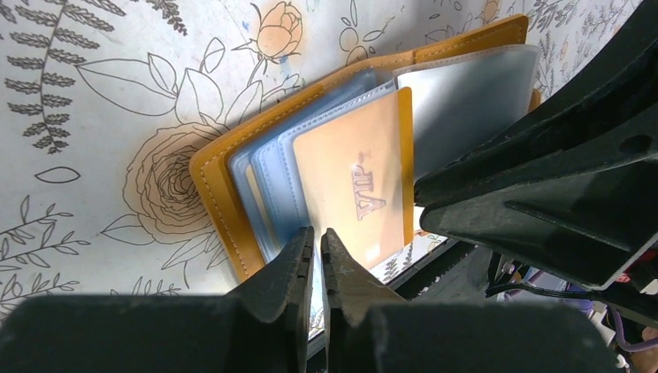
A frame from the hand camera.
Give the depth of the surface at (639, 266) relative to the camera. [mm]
Approximately 152 mm.

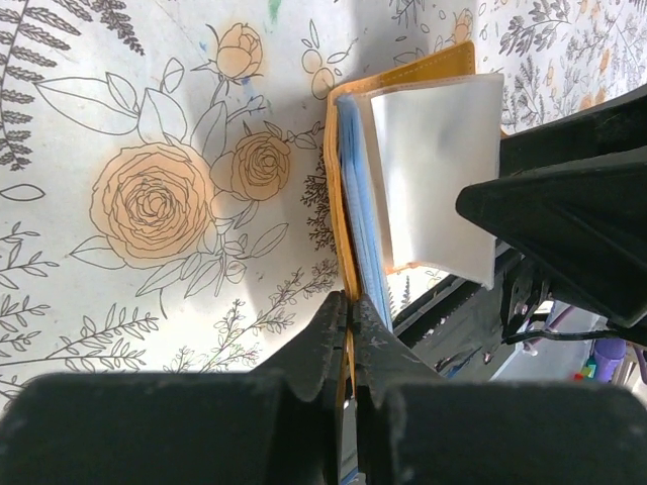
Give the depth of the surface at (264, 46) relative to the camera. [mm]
Approximately 153 mm.

